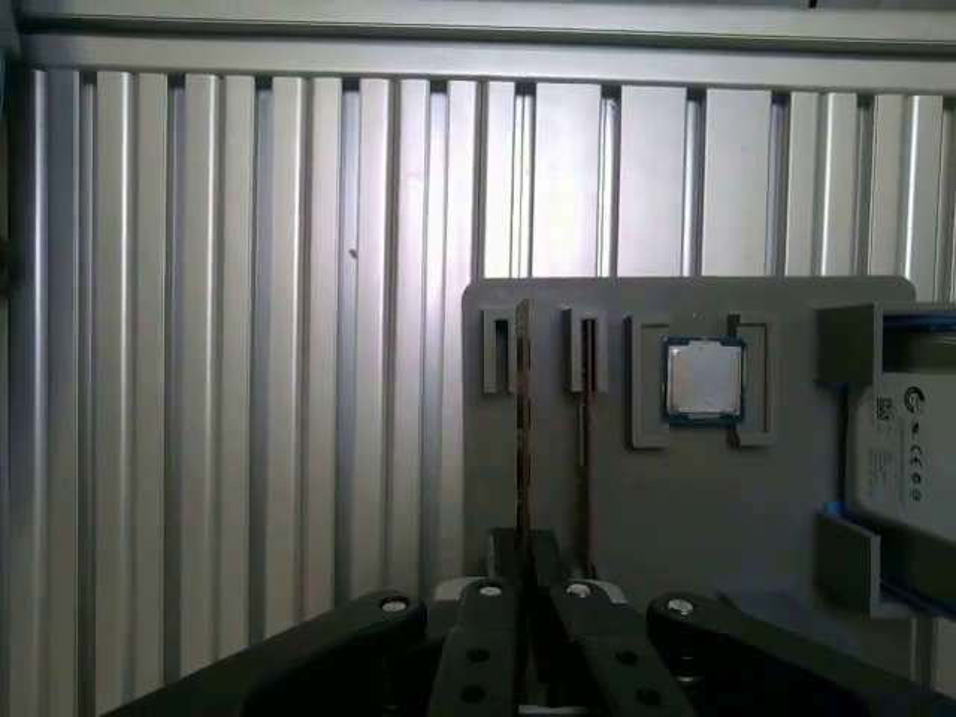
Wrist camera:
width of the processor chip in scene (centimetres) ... 3
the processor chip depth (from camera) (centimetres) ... 25
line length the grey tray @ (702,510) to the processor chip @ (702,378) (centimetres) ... 6
